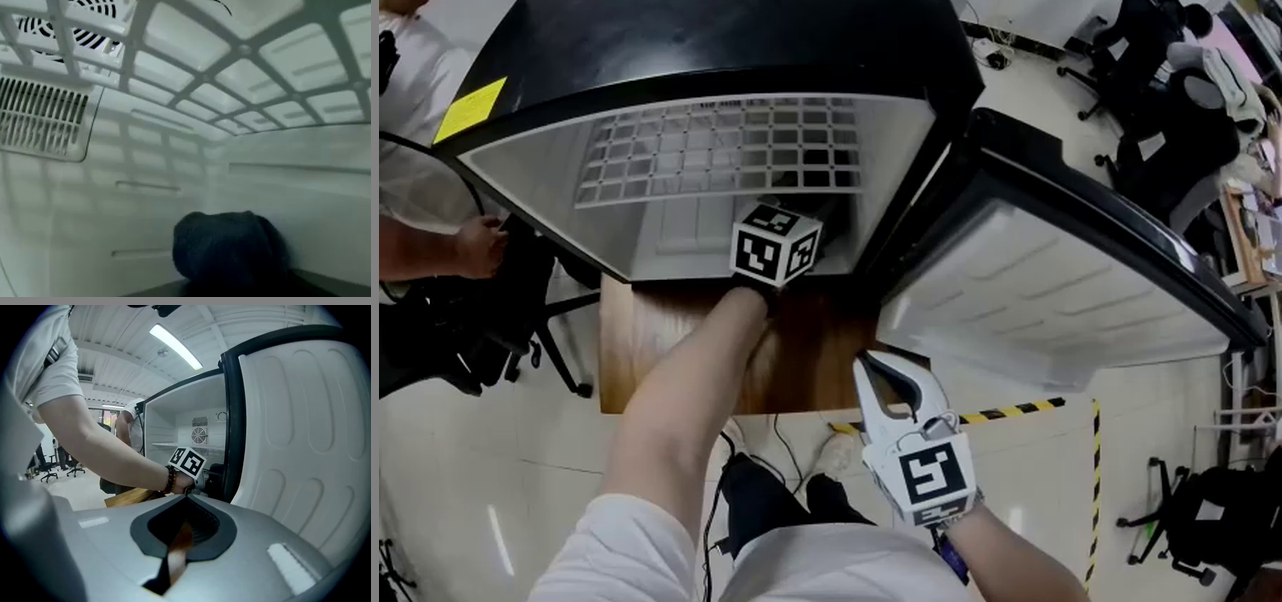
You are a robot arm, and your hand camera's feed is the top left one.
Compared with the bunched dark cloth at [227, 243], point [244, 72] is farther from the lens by 0.103 metres.
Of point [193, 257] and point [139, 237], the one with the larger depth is point [139, 237].
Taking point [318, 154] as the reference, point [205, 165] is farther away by 0.093 metres.
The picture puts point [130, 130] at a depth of 0.150 metres.
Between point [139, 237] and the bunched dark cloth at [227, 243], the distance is 0.096 metres.
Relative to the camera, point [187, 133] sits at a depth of 0.167 metres.
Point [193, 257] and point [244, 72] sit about 0.181 metres from each other.
